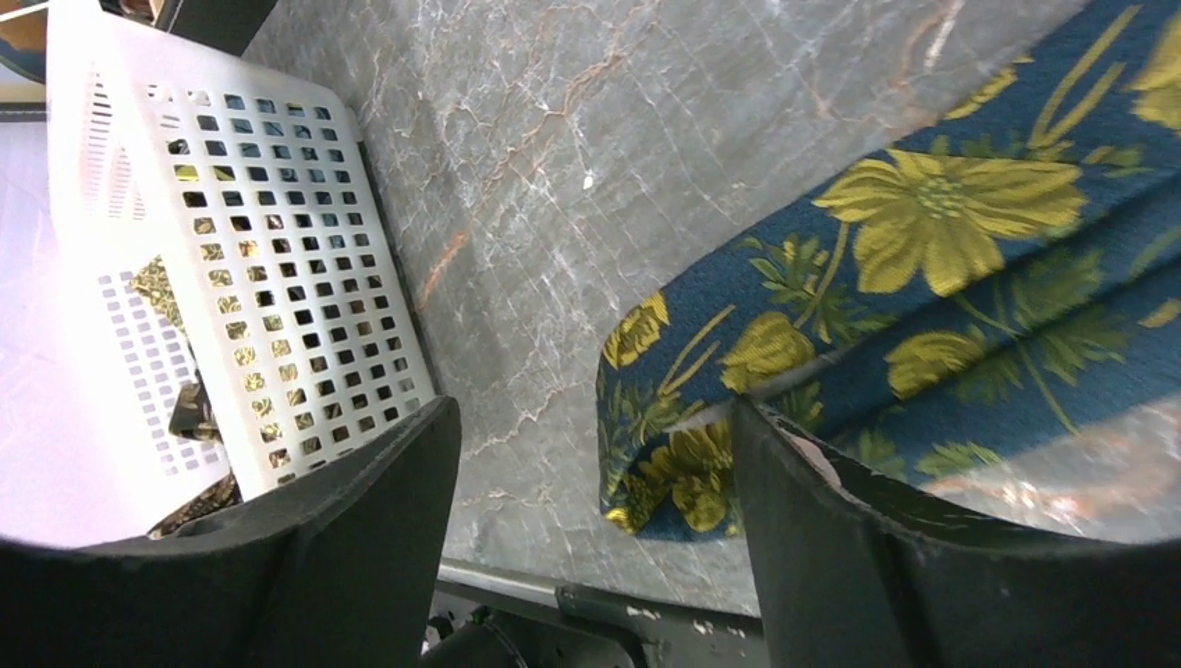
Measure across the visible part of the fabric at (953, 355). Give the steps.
Physical size ≈ 7.6 cm
Opposite edges: (837, 177), (1018, 453)
Apparent size = sqrt((1018 - 837)^2 + (453 - 177)^2) = 330 px
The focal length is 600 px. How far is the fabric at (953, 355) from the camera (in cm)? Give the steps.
Depth = focal length * physical size / apparent size = 600 * 7.6 / 330 = 13.8 cm
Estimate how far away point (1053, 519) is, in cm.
13.8
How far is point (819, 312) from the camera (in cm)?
15.1
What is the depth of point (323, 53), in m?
0.314
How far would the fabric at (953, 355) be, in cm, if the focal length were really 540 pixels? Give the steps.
Depth = focal length * physical size / apparent size = 540 * 7.6 / 330 = 12.4 cm
